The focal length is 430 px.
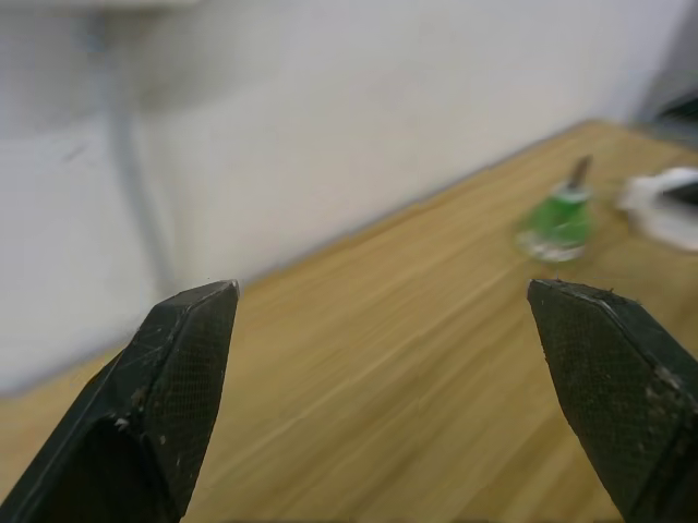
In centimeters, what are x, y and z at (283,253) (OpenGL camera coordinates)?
(-4.6, 0.6, -31.5)

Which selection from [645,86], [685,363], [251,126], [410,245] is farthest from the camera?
[645,86]

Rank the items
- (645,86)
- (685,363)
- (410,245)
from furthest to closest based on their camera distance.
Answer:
(645,86) > (410,245) > (685,363)

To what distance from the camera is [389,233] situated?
34.9 cm

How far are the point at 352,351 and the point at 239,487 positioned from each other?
9.5cm

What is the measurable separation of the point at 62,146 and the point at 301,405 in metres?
0.16

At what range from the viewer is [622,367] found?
0.227 ft

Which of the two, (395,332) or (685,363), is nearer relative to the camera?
(685,363)

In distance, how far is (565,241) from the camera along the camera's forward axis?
326 mm

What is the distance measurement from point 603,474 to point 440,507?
0.455 feet

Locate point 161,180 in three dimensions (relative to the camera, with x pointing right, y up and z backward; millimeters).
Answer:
(-94, 42, -221)

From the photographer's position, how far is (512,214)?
14.93 inches

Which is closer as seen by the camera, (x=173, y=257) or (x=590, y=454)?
(x=590, y=454)

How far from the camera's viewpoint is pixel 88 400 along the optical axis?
0.06m

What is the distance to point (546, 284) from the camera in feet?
0.32

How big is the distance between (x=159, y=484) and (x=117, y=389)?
0.02 m

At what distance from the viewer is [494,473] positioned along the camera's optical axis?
0.668 feet

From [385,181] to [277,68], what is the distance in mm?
143

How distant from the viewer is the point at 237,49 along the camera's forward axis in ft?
0.69

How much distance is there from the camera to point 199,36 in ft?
0.64

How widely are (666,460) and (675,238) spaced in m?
0.37

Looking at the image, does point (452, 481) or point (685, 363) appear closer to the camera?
point (685, 363)

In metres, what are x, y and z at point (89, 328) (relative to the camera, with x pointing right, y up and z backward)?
(-0.141, -0.037, -0.238)
